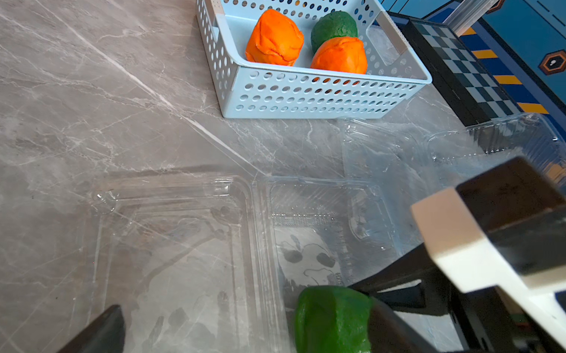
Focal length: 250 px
(1) What is the distance between the camera and point (208, 120)? (Unit: inches) Just the number.
Solution: 11.0
(2) What's the camera depth reading for point (172, 330)? (Unit: inches) Just the number.
Solution: 7.0
(3) From the camera, how far is point (327, 89)? (Unit: inches) Just the number.
Solution: 11.8
(4) From this vantage point, how far off is point (359, 217)? (Unit: inches) Just the number.
Solution: 12.3
(5) nearer the camera? point (466, 212) or point (149, 160)
Solution: point (466, 212)
(6) Can you tell how far point (138, 243) is from the camera? (Unit: inches) Just the number.
Solution: 7.5
(7) How far is point (208, 120) located from point (149, 160)? (Unit: inches) Just the number.
Solution: 3.2
